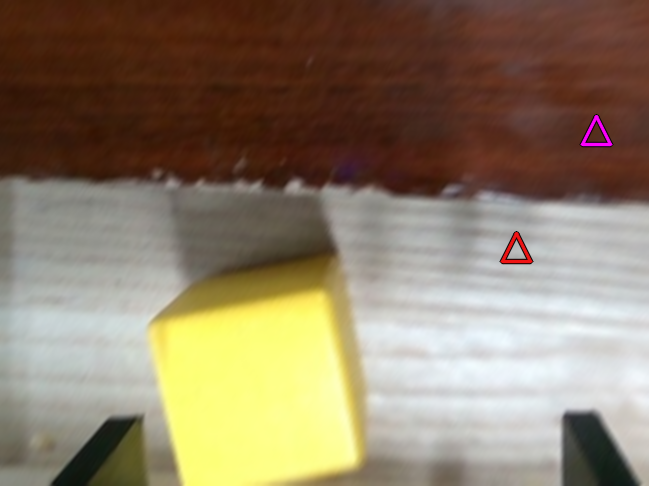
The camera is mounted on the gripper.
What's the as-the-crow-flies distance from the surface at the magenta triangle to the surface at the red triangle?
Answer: The direct distance between the surface at the magenta triangle and the surface at the red triangle works out to 96mm.
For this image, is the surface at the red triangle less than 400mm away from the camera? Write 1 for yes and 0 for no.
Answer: 1
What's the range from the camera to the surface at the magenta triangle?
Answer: The depth of the surface at the magenta triangle is 136mm.
